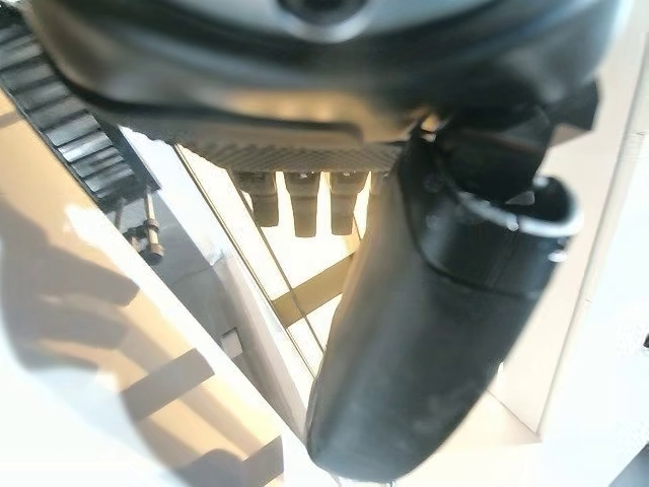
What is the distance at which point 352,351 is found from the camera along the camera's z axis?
6.8cm

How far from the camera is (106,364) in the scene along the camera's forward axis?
0.086 meters

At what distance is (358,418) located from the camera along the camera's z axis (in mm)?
75

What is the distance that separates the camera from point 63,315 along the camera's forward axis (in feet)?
0.286

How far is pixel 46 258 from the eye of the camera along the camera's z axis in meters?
0.090

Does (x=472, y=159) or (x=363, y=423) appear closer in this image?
(x=472, y=159)

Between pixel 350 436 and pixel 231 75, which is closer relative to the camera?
pixel 231 75

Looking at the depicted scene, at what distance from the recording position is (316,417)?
0.081 meters

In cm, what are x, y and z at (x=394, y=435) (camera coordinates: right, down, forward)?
(1.3, 4.3, 7.4)

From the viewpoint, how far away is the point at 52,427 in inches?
2.05

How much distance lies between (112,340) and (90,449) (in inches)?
1.83

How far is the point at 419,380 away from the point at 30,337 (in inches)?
3.84

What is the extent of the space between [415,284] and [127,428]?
0.066 metres

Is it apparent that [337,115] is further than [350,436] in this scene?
No

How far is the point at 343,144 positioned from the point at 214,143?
0.028 m

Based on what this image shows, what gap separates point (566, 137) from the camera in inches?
2.46

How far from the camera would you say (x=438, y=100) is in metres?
0.054

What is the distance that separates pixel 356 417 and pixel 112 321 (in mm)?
80

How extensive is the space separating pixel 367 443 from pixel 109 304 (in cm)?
8.8

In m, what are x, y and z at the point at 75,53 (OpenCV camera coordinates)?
(-0.043, -0.033, 0.049)

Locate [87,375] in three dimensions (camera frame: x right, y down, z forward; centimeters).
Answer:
(-5.2, 2.4, 6.4)
